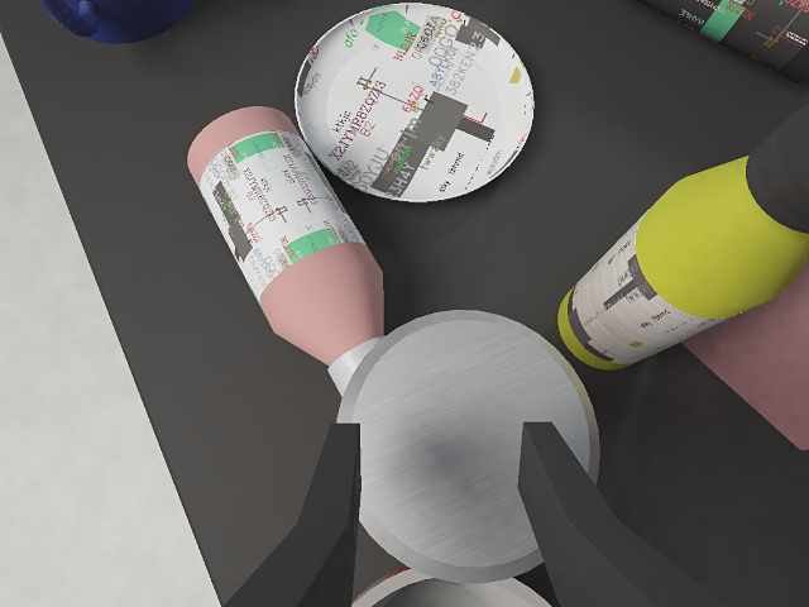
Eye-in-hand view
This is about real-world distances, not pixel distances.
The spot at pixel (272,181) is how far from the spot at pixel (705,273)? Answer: 0.166m.
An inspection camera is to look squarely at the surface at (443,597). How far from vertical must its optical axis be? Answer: 0 degrees.
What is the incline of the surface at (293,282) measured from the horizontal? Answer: 22 degrees.
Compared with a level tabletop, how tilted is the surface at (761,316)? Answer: 90 degrees.
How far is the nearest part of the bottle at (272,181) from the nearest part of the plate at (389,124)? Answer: 0.007m.
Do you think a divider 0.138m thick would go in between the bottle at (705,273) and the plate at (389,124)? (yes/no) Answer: No.
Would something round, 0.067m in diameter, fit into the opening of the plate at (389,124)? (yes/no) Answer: Yes.
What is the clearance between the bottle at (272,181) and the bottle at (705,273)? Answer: 0.082m.
